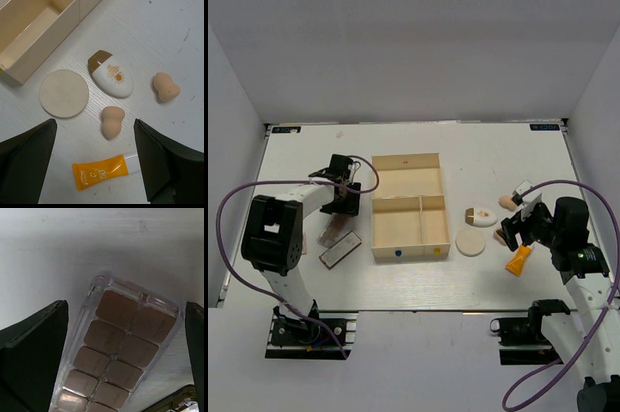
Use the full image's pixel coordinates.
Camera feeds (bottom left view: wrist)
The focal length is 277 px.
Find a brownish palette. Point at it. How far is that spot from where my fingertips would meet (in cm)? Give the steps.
Where the fingertips would meet: at (125, 307), depth ≈ 14.9 cm
Brownish palette: at (116, 365), depth ≈ 15.9 cm
Forward = object depth - fingertip depth = 15.9 - 14.9 = 1.0 cm
Right of the fingertips ≈ -0.6 cm
Down from the fingertips ≈ 3.4 cm
Distance = √(forward² + right² + down²) = √(1.0² + (-0.6)² + 3.4²) = 3.6 cm
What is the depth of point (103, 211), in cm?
12.9
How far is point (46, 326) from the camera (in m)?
0.115
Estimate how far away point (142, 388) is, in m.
0.180
